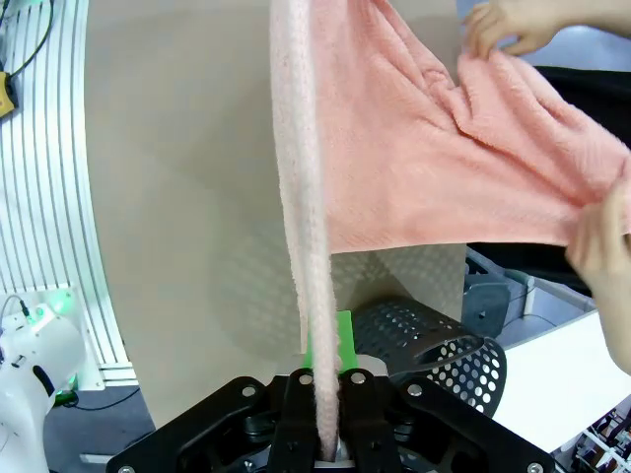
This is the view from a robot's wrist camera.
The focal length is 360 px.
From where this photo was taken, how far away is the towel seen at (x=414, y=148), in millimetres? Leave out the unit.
471
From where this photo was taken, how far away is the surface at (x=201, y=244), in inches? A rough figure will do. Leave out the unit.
20
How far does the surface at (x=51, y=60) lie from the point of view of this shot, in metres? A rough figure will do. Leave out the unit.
0.48
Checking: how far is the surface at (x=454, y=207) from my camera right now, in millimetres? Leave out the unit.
469
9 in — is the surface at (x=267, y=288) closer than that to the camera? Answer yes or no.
No.
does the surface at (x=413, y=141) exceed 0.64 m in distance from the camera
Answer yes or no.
No.
